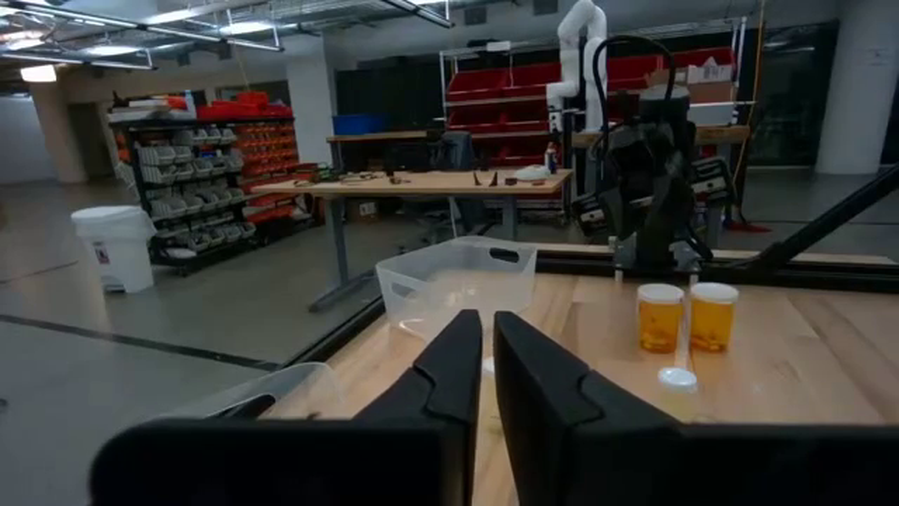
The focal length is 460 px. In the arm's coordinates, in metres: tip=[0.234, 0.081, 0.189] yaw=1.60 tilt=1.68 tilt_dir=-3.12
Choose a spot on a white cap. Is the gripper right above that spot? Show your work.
White cap: at (676, 378)
Where the gripper would land: below the image
Error right in the image: about 0.203 m
Error up in the image: about 0.309 m
Image right, in the arm's axes = (cos(yaw), sin(yaw)) = (cos(1.60), sin(1.60)) = (-0.029, 1.000)
Image up, in the arm's axes = (-sin(yaw), cos(yaw)) = (-1.000, -0.029)
Move = error right * image right + error up * image up = 0.203 * (-0.029, 1.000) + 0.309 * (-1.000, -0.029) = (-0.315, 0.194) m
New position = tip + move = (0.234, 0.081) + (-0.315, 0.194) = (-0.081, 0.275) m
Length of the move = sqrt((-0.315)^2 + 0.194^2) = 0.370 m
Lined up (within 0.02 m)? 0.370 >= 0.02, so no
